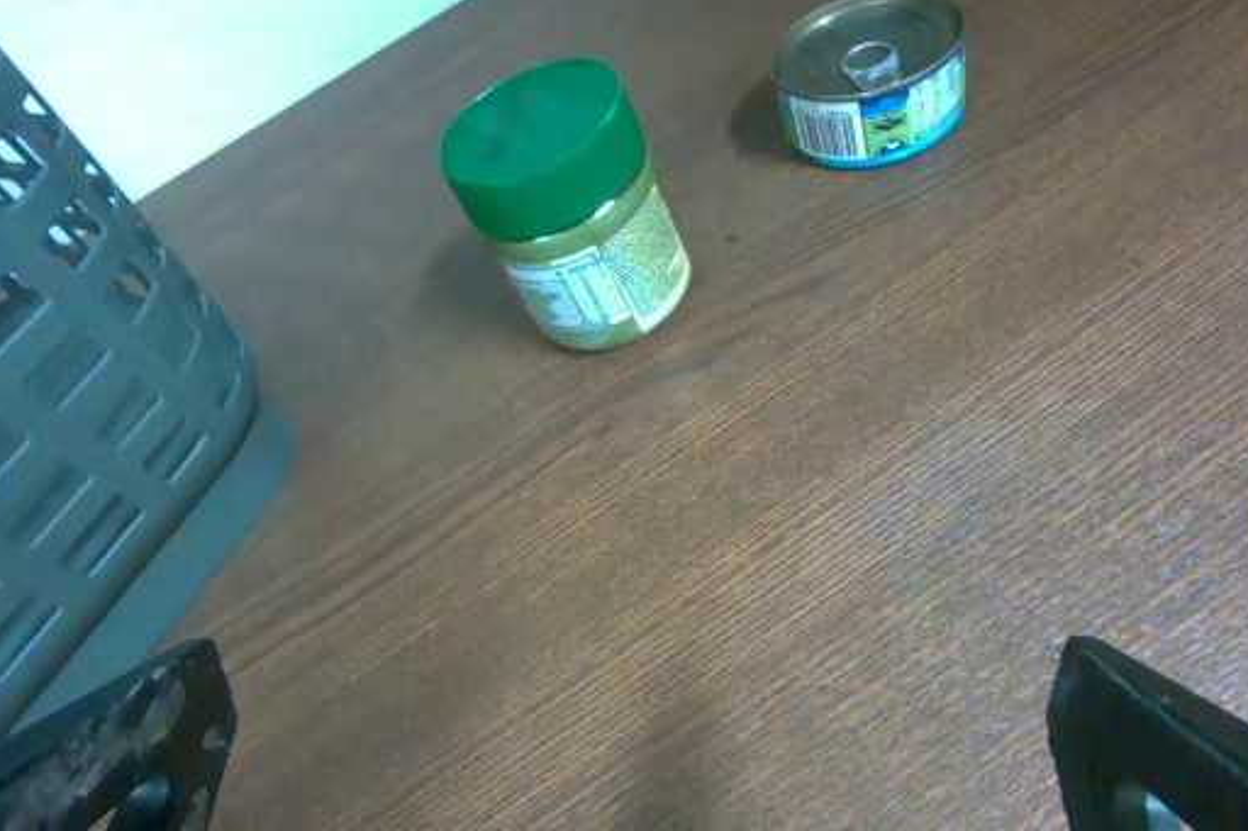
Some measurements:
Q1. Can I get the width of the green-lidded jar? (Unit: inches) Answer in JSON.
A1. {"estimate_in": 2}

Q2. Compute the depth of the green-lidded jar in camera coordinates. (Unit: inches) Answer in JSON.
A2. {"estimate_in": 9}

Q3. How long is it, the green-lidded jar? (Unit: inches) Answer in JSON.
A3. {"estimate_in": 4}

